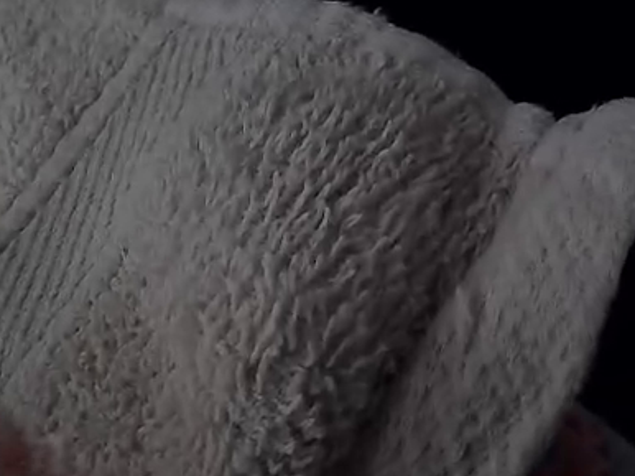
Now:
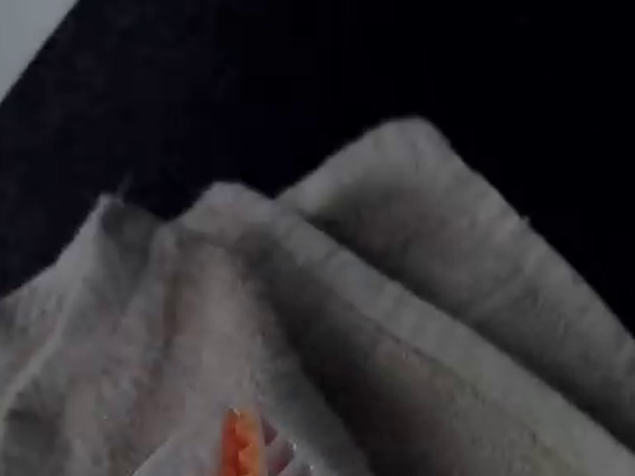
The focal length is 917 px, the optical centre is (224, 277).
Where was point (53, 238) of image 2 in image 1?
out of view
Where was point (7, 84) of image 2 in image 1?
out of view
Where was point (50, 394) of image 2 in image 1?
out of view
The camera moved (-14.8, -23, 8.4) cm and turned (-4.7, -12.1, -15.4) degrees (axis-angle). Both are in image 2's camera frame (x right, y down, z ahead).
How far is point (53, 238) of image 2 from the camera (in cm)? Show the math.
Same point in image 1: out of view, so can't triangulate
Depth by eye: about 32.1 cm
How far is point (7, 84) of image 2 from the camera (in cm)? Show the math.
Same point in image 1: out of view, so can't triangulate
Depth by eye: about 39.0 cm
